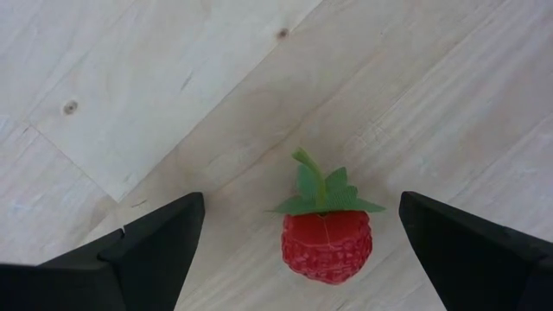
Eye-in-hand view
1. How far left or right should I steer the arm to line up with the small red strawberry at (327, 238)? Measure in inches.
0.2 inches to the right
